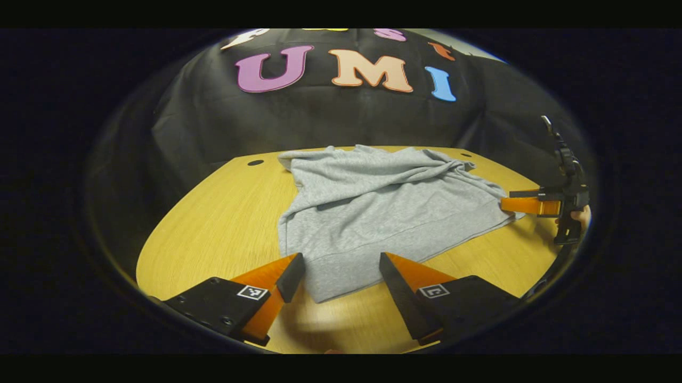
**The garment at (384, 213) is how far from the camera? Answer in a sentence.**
The garment at (384, 213) sits 0.232 metres from the camera.

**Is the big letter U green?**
No, it's purple.

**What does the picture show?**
A grey garment lies on a wooden table between gripper fingers, with colourful letters on a dark cloth behind it.

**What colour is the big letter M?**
The letter M is orange.

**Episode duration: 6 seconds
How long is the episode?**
6 seconds

